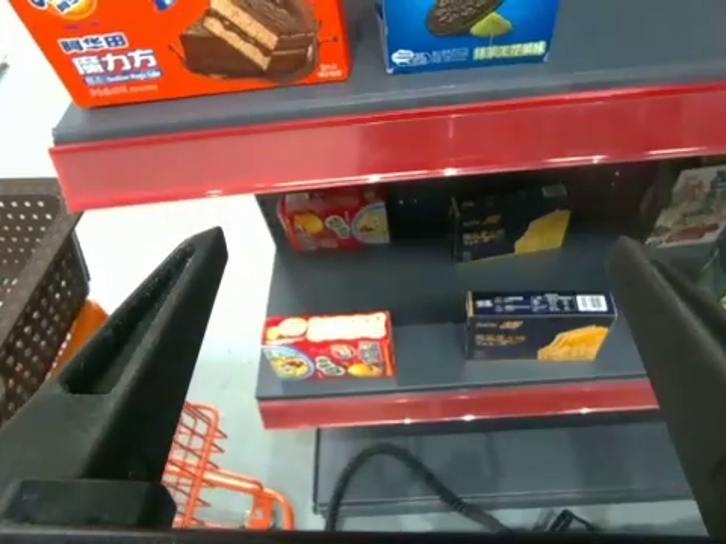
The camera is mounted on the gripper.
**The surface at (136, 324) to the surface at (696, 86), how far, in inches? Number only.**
11.7

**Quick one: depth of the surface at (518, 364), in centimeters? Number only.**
62.9

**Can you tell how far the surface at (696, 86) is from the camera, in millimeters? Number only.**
260

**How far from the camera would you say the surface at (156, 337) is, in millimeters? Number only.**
92

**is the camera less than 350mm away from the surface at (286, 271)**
no

